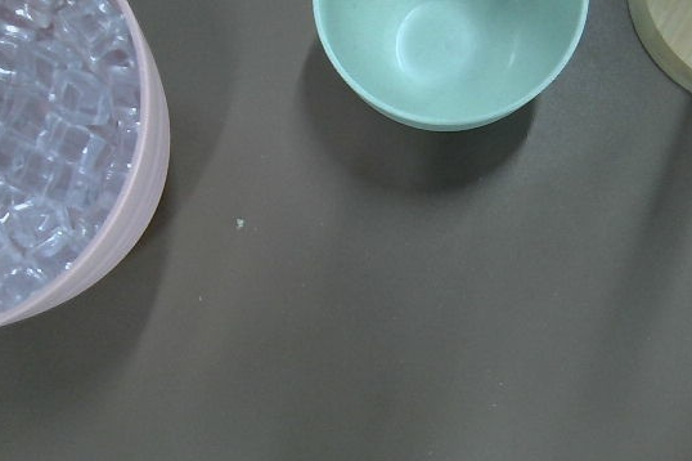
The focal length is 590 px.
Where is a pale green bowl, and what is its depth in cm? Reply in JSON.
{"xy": [449, 45], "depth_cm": 33.9}
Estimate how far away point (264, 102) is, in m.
0.350
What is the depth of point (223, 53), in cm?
35.3
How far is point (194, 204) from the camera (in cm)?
34.6
